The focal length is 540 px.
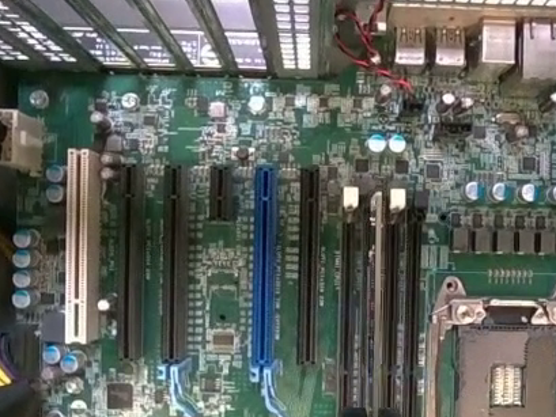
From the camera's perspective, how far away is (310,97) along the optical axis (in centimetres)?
25.6

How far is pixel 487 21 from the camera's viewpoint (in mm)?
224

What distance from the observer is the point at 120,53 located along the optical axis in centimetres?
24.0

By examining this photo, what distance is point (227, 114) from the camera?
0.26 m

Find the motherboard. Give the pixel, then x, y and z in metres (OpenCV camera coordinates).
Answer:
(222, 322), at (-0.026, 0.054, 0.251)

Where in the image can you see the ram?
[377, 337]

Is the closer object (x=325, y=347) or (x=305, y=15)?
(x=305, y=15)

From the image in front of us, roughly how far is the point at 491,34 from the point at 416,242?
9.4 centimetres

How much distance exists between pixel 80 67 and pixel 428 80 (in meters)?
0.16

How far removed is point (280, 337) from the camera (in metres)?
0.25

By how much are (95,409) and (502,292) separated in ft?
0.65

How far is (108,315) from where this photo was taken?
254mm

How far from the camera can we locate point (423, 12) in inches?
8.81

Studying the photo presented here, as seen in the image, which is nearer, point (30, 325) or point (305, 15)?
point (305, 15)

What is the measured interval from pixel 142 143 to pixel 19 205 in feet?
0.21

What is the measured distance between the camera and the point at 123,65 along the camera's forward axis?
0.834ft

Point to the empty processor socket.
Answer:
(515, 378)

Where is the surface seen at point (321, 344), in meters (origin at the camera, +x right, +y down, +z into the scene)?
(0.020, 0.064, 0.246)

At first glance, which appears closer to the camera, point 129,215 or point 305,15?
point 305,15

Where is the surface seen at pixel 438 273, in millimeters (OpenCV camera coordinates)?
(76, 31, 245)
